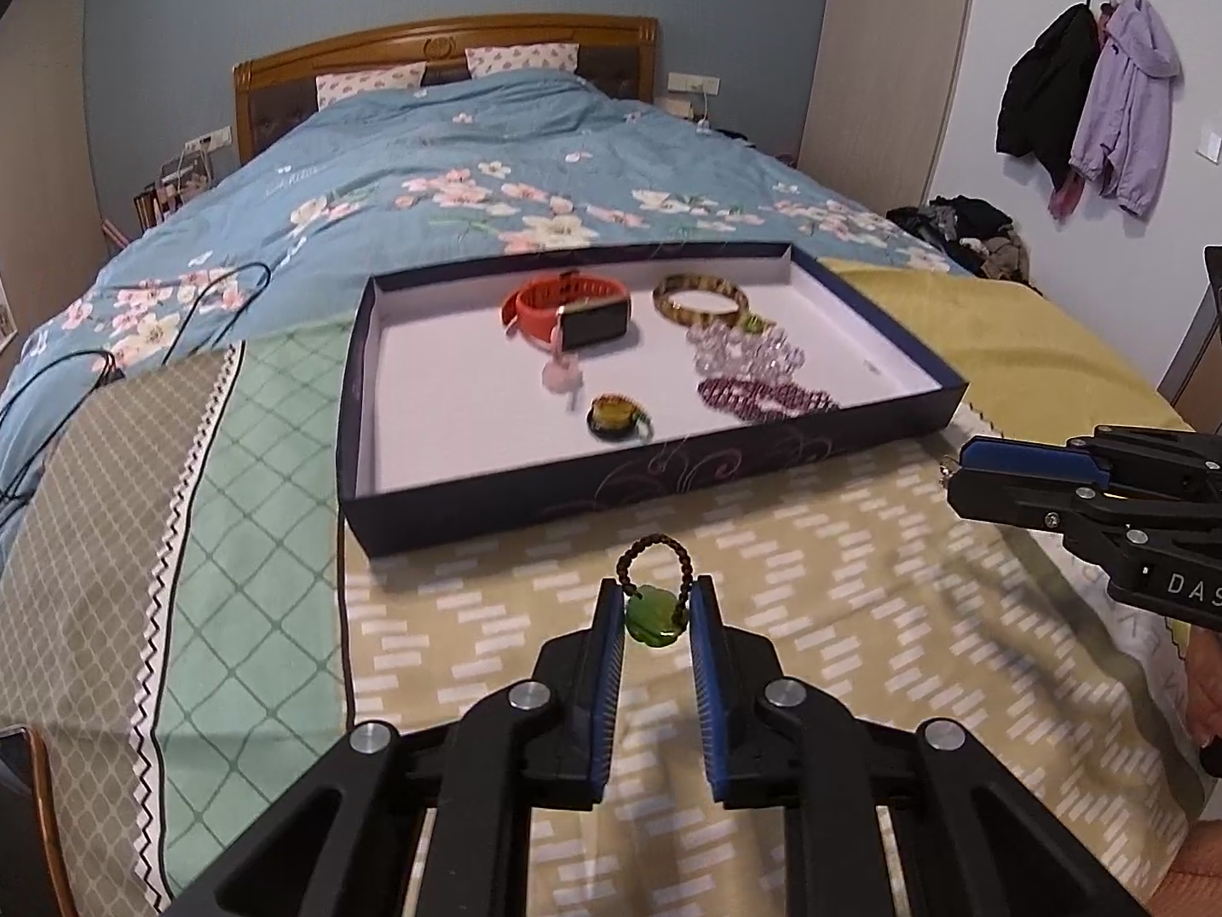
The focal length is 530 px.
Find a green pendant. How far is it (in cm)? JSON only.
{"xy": [649, 613], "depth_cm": 12.5}
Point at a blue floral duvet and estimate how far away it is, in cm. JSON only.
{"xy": [384, 182], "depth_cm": 65.6}
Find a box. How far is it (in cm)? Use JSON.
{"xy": [456, 444], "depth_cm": 21.9}
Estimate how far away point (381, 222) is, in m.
0.52
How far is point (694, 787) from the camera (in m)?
0.13
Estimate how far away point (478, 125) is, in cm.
125.0
